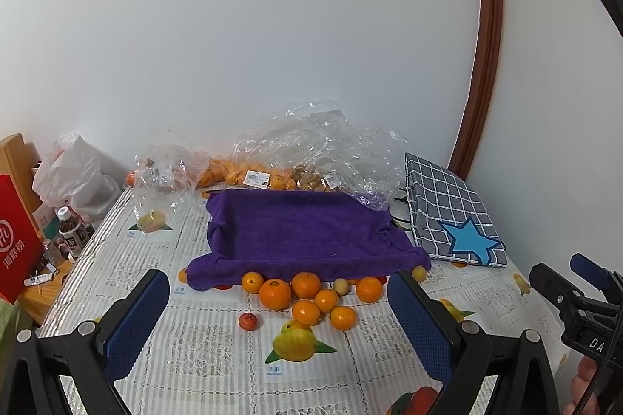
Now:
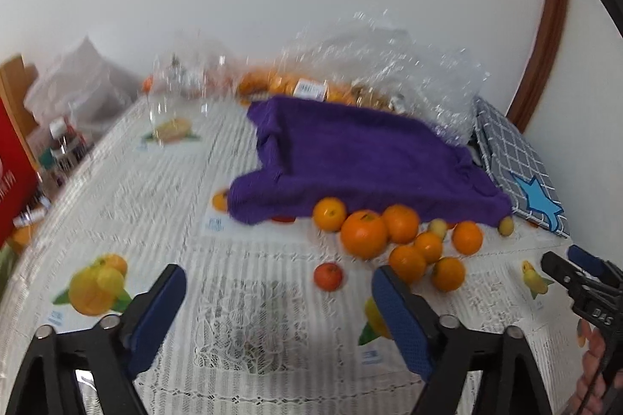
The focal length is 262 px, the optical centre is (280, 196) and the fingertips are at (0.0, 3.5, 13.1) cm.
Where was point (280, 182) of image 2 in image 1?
[218, 263]
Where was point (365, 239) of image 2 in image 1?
[273, 298]
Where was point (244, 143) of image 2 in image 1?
[202, 230]
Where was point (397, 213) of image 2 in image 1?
[301, 279]
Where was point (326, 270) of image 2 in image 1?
[245, 318]
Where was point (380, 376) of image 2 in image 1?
[281, 383]
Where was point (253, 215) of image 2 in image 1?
[203, 285]
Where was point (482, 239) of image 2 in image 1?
[382, 289]
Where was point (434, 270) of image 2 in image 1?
[330, 316]
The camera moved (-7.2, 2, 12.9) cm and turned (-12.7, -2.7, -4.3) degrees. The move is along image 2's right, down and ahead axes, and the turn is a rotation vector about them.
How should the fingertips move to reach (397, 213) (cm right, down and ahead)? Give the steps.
Match in image 1: (301, 279)
Lens distortion: too large to triangulate
Depth ≈ 23.3 cm
Right of the camera ≈ 11.2 cm
Down from the camera ≈ 1.6 cm
From the fingertips = (right, down, depth) - fingertips = (11.2, 1.6, 23.3) - (0.0, 3.5, 13.1) = (11.2, -1.9, 10.2) cm
Between the fingers? no
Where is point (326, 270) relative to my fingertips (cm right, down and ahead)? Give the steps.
Match in image 1: (245, 318)
Lens distortion: too large to triangulate
Depth ≈ 19.3 cm
Right of the camera ≈ 3.6 cm
Down from the camera ≈ 5.7 cm
From the fingertips = (right, down, depth) - fingertips = (3.6, 5.7, 19.3) - (0.0, 3.5, 13.1) = (3.6, 2.2, 6.2) cm
Between the fingers? no
